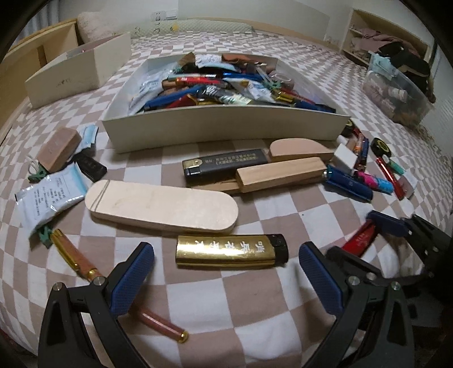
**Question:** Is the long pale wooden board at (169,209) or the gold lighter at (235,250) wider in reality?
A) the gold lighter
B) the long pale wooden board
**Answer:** B

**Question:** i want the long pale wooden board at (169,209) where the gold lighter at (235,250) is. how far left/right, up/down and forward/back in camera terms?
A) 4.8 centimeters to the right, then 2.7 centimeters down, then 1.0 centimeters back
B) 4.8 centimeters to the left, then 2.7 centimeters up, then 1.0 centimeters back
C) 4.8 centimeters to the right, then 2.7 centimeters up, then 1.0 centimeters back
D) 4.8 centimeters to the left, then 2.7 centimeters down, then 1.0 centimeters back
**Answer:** A

